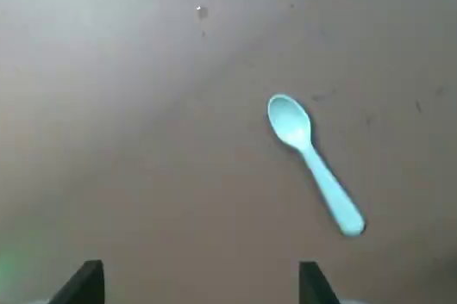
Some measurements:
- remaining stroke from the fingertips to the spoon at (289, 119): 0.166 metres
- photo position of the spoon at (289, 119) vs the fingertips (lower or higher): higher
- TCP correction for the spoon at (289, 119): 0.070 metres right, 0.064 metres up
